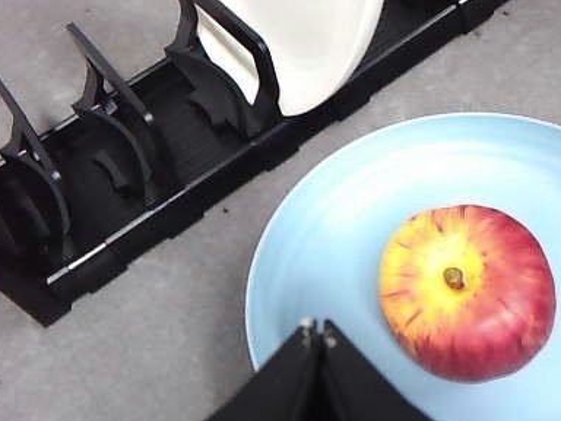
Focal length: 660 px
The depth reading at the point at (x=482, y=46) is 41 cm.
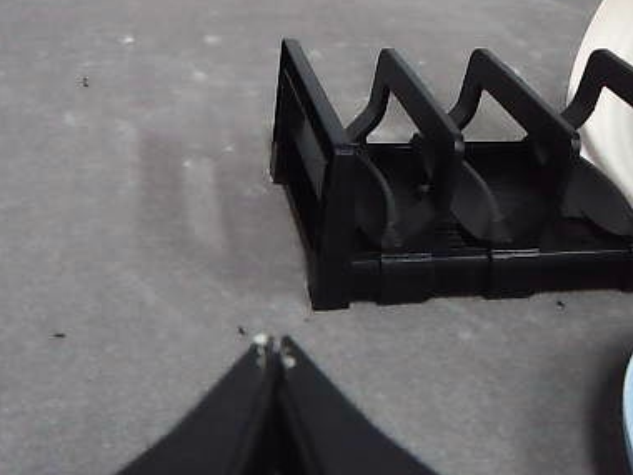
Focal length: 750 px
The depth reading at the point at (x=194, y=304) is 32 cm.
